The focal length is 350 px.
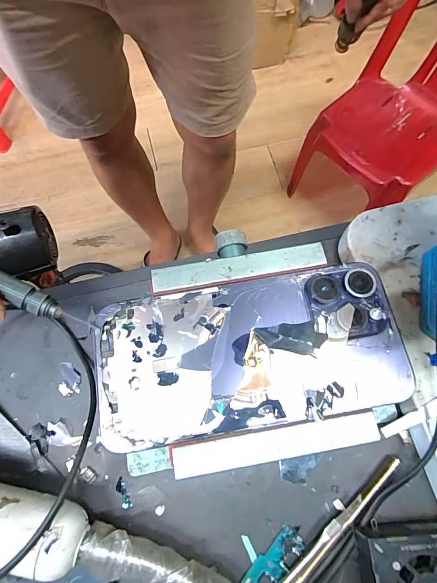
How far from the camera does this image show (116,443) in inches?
6.65

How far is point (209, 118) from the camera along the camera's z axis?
60.1 centimetres

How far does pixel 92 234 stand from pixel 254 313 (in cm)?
108.8

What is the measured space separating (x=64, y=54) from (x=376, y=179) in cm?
69.8

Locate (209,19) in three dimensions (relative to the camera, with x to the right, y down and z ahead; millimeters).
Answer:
(-12, -365, 468)

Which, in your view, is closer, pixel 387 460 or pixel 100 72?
pixel 387 460

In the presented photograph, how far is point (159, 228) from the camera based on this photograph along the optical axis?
988 mm

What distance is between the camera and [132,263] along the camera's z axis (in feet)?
3.60

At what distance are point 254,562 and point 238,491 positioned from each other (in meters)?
0.04

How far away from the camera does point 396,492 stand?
221 millimetres

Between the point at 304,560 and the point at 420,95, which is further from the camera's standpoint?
the point at 420,95

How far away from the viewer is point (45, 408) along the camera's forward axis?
0.796ft

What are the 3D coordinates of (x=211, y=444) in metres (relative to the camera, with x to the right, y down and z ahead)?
(-0.003, 0.073, 0.167)

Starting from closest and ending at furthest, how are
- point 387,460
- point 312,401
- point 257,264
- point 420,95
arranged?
point 312,401, point 257,264, point 387,460, point 420,95

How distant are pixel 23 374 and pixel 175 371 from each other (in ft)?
0.45

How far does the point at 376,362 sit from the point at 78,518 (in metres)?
0.18

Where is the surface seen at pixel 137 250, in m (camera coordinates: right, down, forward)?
(-0.258, -0.130, 1.112)

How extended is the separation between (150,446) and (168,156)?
1.24m

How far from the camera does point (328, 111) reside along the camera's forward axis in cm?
91.1

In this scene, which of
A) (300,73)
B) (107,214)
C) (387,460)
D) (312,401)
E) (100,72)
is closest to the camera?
(312,401)

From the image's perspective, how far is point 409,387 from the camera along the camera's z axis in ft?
0.58

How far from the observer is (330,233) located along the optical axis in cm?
28.3

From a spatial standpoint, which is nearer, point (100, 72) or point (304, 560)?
point (304, 560)
